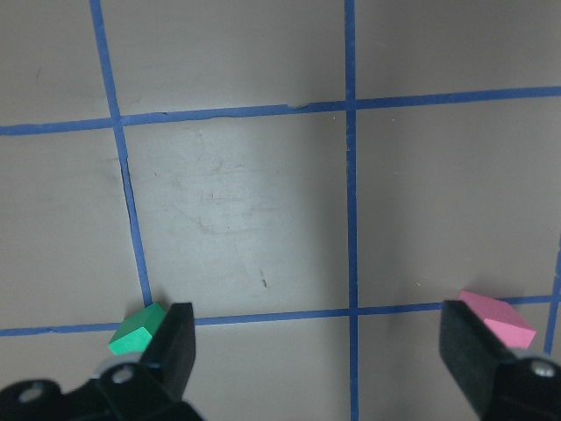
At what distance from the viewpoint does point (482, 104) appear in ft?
1.372

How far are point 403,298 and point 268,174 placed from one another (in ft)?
0.709

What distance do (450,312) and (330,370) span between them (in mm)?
408

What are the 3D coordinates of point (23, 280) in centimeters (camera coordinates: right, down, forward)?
(-30.2, 8.1, 46.7)

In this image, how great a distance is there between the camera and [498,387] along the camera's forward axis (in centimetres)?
10.4

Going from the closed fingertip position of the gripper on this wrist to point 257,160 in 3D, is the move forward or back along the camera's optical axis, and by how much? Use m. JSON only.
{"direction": "forward", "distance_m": 0.272}

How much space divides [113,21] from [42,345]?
380 mm

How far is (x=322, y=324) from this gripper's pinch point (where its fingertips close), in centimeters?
34.5

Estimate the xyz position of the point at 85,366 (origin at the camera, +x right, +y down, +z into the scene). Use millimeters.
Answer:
(-248, 192, 501)

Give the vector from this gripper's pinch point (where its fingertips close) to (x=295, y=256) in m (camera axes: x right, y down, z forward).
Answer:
(-0.002, 0.015, 0.304)

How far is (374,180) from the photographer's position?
43.9 centimetres

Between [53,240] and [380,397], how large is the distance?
0.436 meters

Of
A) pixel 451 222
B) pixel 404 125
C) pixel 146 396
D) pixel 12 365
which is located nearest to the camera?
pixel 146 396

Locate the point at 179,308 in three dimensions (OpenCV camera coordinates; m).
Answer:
(-0.036, 0.033, 0.135)

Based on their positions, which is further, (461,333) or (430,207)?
(430,207)

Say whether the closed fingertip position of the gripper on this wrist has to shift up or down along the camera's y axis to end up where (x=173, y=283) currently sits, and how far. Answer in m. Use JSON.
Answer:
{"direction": "down", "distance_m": 0.047}

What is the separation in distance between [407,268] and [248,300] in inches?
7.35

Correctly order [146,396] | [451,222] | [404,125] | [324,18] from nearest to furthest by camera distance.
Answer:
1. [146,396]
2. [324,18]
3. [404,125]
4. [451,222]

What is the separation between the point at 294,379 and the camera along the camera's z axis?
511 mm

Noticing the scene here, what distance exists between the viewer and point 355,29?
39.6 centimetres

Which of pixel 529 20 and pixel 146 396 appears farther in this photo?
pixel 529 20

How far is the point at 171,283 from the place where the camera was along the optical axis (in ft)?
1.544

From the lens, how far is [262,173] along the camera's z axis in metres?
0.435

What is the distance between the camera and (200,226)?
45.1 centimetres

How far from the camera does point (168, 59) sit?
40.1 cm

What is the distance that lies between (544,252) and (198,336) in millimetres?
414

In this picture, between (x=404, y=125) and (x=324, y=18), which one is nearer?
(x=324, y=18)
